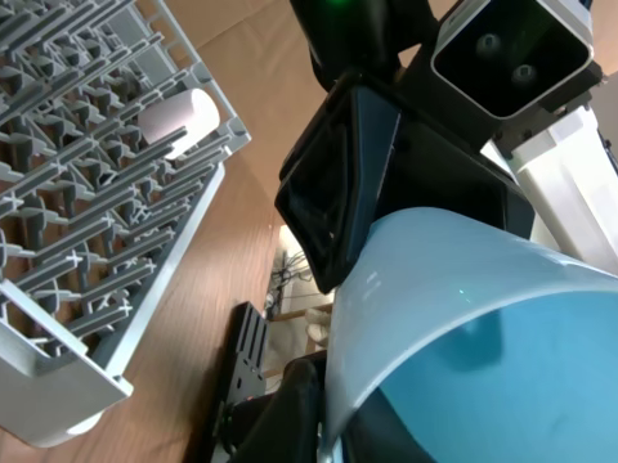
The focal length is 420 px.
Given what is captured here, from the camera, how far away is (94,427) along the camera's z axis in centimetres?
36.7

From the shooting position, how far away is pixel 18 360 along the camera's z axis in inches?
10.78

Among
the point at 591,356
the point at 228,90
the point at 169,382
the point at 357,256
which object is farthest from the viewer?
the point at 228,90

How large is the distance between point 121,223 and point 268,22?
47.7 cm

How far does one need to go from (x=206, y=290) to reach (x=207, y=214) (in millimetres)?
138

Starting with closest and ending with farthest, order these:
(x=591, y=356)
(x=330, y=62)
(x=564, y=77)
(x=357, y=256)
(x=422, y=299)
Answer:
(x=422, y=299) < (x=591, y=356) < (x=357, y=256) < (x=564, y=77) < (x=330, y=62)

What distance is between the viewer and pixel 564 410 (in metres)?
0.10

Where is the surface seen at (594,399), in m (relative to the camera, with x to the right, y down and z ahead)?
(0.068, 0.040, 0.096)

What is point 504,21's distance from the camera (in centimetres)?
14.1

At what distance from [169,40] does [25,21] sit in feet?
0.74

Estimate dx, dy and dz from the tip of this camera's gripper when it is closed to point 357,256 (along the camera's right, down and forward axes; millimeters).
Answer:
(10, -27, 25)

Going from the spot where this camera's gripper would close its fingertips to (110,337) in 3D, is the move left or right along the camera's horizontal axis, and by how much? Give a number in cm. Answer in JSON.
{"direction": "left", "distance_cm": 18.8}

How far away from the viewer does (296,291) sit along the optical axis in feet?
8.71

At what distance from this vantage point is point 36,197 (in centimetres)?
38.2

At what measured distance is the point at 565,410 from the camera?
101 mm

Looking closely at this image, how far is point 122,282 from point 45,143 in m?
0.16

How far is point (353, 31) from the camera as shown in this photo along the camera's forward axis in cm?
21.4

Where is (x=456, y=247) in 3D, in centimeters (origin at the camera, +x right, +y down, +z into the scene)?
(3.0, 0.3, 8.5)

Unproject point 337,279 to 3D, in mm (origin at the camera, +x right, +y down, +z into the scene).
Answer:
(8, 14, 120)

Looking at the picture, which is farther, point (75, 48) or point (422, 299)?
point (75, 48)

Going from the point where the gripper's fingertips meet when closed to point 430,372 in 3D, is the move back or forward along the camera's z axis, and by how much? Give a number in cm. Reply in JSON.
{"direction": "forward", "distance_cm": 2.8}

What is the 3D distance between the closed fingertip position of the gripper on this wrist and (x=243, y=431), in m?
0.42

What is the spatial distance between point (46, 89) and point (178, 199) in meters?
0.17

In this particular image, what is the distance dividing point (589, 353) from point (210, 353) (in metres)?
0.51

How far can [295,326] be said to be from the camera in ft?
8.08

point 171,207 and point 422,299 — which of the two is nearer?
point 422,299

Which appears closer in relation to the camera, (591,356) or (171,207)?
(591,356)
